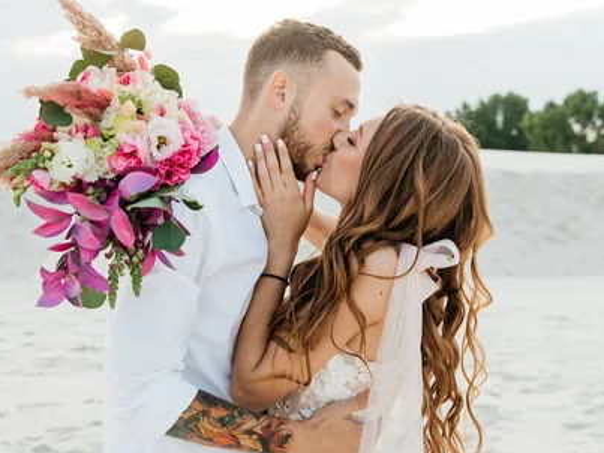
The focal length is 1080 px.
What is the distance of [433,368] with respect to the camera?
302cm

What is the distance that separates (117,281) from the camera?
99.3 inches

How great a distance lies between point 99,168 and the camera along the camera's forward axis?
2.52 m

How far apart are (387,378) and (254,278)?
0.44m

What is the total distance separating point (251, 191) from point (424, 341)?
670mm

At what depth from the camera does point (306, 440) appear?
9.03 ft

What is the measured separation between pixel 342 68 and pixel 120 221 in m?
0.90

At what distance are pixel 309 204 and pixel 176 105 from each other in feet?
1.59

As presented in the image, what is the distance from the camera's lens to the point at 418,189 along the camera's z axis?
9.40 ft

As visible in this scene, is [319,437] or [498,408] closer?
[319,437]

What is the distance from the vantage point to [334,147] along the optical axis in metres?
3.11

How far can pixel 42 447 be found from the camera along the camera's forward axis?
7041mm

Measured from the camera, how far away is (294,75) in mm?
3013

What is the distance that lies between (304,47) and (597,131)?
4699 centimetres

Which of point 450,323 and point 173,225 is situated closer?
point 173,225

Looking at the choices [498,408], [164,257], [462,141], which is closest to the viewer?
[164,257]

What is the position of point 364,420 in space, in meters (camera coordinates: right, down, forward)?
(0.16, 0.50, 2.81)

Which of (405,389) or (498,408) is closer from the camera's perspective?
(405,389)

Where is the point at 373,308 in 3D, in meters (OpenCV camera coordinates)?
(0.19, 0.21, 2.83)

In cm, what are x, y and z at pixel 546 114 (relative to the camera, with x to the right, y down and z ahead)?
(1073, -491, 4815)

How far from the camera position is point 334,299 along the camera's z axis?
2.81m

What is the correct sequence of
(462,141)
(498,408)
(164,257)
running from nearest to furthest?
(164,257) → (462,141) → (498,408)

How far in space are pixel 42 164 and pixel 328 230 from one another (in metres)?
1.28
